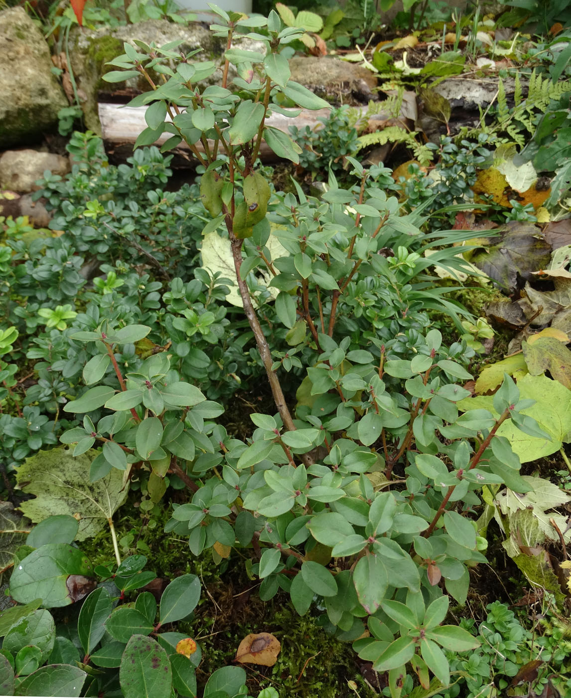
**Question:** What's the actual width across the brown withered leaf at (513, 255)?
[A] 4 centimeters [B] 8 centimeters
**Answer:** [B] 8 centimeters

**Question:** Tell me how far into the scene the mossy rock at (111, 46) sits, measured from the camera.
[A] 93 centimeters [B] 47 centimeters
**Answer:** [A] 93 centimeters

